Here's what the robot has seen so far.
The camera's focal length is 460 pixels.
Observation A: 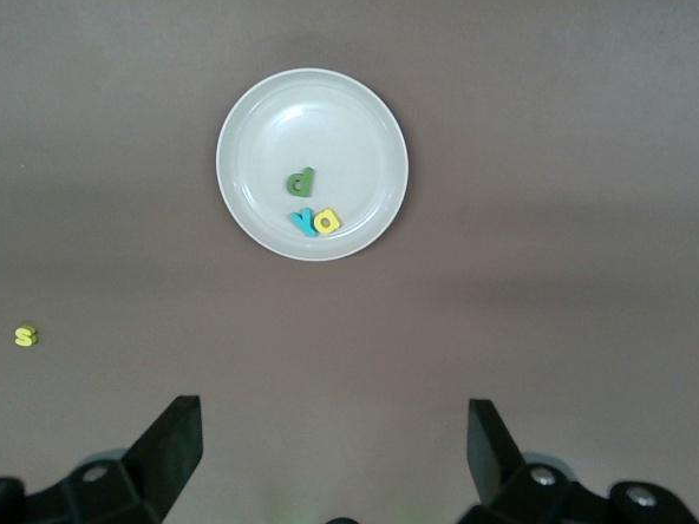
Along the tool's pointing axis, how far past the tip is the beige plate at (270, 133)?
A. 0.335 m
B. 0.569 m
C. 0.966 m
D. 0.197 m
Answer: A. 0.335 m
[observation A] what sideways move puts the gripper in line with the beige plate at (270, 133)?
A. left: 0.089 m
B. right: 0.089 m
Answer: A. left: 0.089 m
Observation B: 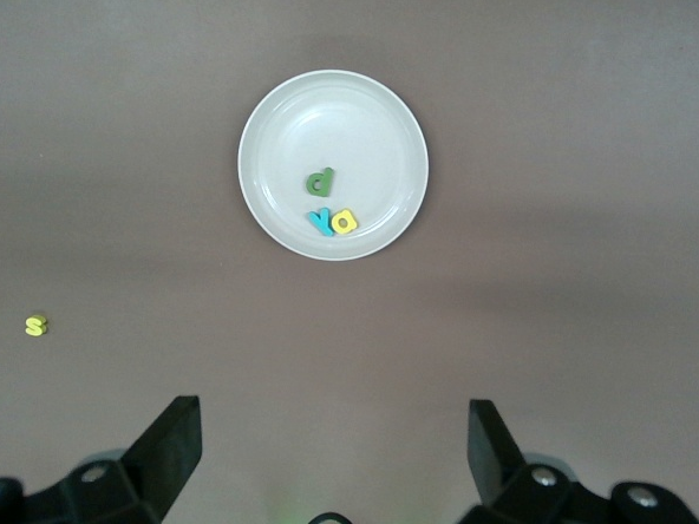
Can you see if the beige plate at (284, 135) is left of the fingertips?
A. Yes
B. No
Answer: A. Yes
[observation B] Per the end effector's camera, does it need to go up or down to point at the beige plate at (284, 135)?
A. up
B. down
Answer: A. up
